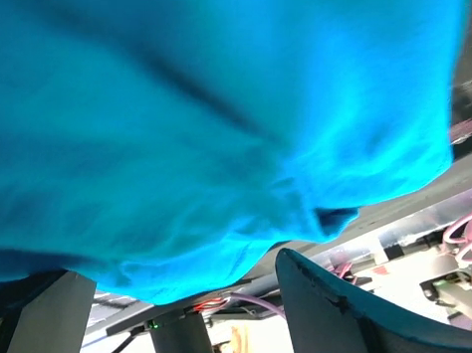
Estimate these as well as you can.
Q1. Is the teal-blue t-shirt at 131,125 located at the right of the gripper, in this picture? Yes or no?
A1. no

